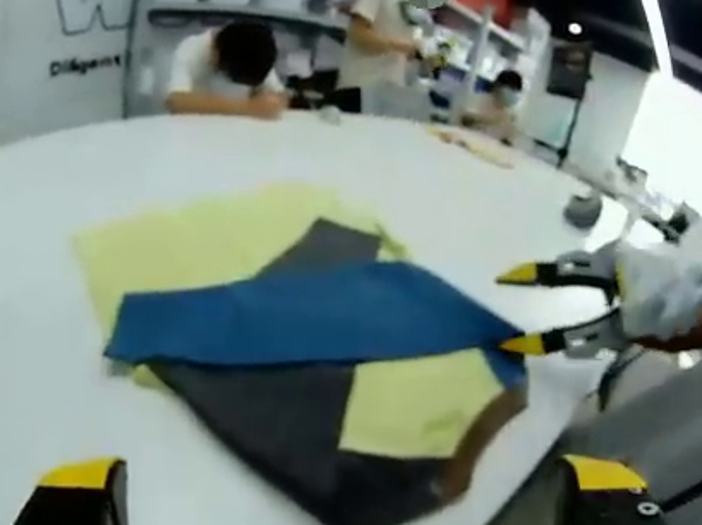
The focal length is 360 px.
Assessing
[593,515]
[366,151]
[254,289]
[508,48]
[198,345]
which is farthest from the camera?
[508,48]

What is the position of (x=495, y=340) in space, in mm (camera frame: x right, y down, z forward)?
(141, 73, 332)

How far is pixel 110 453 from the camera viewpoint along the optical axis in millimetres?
164

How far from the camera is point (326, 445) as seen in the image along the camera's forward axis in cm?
20.7

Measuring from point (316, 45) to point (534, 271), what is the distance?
9.436 ft

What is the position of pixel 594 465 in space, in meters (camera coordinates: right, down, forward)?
(0.078, 0.060, 0.082)

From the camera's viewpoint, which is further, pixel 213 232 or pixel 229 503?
pixel 213 232

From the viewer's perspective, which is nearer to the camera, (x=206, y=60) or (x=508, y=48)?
(x=206, y=60)

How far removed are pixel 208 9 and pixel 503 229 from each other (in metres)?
2.02

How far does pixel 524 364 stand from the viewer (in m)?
0.32

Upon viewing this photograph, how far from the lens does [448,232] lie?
1.801ft

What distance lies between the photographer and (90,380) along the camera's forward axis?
202 mm

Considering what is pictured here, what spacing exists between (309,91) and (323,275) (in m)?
2.35

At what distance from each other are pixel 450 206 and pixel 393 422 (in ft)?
1.65

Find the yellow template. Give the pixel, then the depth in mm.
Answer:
(187, 244), 371 mm

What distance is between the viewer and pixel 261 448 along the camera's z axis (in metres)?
0.19

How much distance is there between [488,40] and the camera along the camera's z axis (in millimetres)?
3281

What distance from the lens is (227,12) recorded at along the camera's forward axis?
179.5 cm
